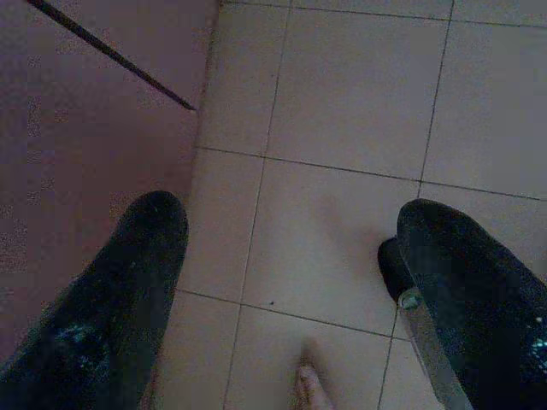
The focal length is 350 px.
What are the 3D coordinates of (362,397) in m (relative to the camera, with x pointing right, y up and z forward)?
(0.165, -0.367, 0.652)

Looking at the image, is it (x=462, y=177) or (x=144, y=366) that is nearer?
(x=144, y=366)

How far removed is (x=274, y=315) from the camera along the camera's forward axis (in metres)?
0.683

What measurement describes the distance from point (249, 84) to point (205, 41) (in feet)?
0.371

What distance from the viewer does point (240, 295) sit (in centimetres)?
69.4

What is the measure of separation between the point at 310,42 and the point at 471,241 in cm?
67.6

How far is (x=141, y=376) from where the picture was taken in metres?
0.071

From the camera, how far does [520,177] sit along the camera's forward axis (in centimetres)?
60.5

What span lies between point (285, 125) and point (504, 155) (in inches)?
15.76

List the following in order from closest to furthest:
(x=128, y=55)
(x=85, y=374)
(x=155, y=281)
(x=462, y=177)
(x=85, y=374) < (x=155, y=281) < (x=128, y=55) < (x=462, y=177)

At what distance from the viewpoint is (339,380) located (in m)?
0.660

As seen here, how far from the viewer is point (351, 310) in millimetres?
656

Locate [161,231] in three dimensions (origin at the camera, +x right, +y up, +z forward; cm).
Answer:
(-2.8, -0.6, 8.3)

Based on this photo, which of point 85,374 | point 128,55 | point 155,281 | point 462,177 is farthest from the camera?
point 462,177

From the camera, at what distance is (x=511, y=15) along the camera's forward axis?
1.982 feet

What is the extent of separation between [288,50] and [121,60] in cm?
36.1

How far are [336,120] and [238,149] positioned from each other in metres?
0.200

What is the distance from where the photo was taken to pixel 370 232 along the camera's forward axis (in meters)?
0.650

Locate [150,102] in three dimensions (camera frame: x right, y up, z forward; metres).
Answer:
(-0.181, 0.147, 0.498)

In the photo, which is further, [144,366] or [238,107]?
[238,107]

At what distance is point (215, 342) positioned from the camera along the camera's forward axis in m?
0.704

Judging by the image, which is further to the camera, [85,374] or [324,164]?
[324,164]

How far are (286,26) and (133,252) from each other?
0.706 m
